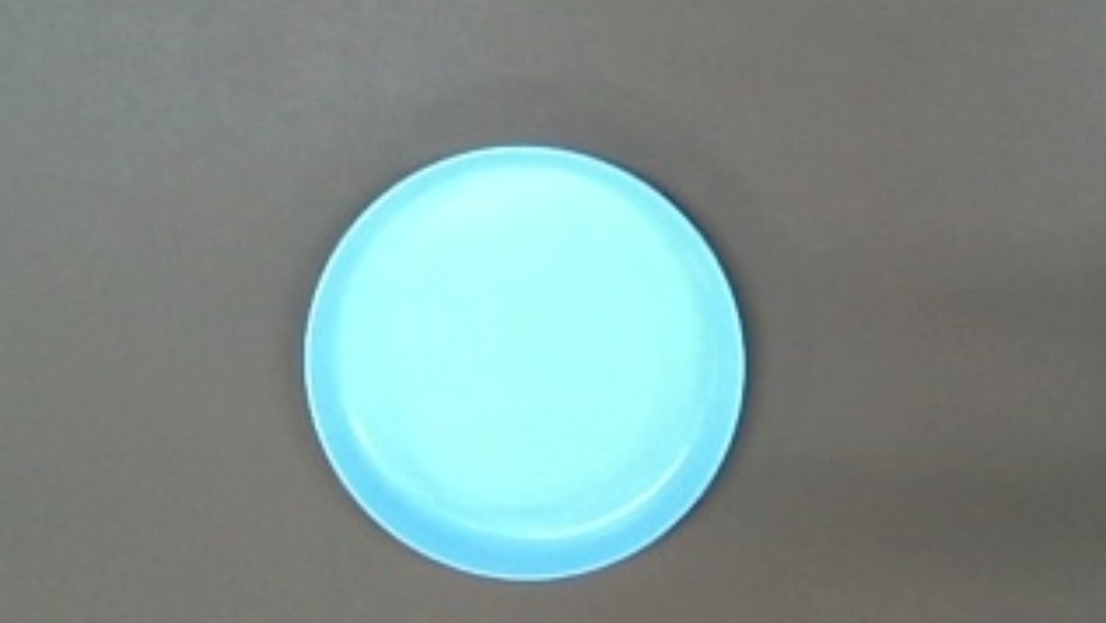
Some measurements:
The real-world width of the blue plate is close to nineteen centimetres.
